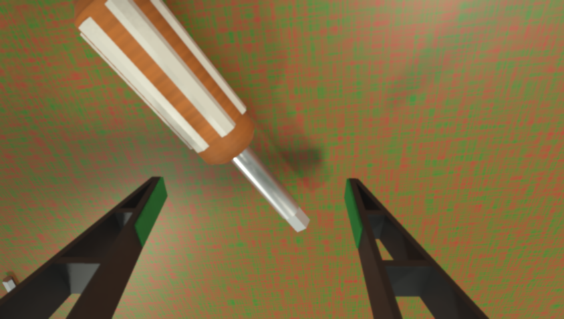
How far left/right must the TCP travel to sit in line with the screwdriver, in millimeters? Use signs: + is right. -21
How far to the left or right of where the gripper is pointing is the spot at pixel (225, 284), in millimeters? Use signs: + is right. -24
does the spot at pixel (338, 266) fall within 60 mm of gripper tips No
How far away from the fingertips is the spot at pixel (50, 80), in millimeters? 89
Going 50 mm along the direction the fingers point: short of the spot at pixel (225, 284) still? No
